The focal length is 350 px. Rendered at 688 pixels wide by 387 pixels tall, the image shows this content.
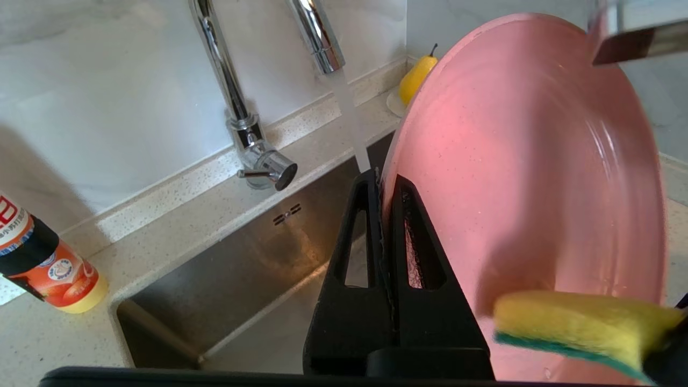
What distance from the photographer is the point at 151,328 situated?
0.461 metres

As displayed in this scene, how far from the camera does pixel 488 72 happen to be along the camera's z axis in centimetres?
15.8

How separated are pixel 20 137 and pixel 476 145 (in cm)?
45.3

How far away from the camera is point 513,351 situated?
0.177m

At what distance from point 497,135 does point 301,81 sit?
422mm

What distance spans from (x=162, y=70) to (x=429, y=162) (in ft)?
1.286

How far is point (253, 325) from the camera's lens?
58.7cm

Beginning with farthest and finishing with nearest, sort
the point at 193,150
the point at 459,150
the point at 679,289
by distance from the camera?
the point at 193,150
the point at 679,289
the point at 459,150

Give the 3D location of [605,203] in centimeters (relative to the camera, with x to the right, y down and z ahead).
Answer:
(14.9, 0.3, 19.7)

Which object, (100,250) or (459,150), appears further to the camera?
(100,250)

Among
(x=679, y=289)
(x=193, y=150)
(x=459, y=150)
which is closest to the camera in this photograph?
(x=459, y=150)

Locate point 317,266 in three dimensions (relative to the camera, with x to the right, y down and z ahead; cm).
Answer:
(-4.8, 12.3, 63.9)

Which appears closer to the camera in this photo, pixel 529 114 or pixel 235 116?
pixel 529 114

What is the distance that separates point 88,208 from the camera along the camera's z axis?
44.4cm

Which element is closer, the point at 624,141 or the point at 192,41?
the point at 624,141

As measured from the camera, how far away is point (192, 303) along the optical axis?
0.498m

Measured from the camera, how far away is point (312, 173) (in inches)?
20.78

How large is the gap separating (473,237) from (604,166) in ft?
0.316

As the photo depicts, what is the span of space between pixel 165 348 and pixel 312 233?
0.265m

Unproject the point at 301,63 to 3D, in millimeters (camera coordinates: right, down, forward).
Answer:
(-63, -202, 521)

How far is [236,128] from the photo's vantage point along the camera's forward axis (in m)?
0.462

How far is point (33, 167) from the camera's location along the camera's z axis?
1.270 feet

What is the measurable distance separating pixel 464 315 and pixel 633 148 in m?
0.179
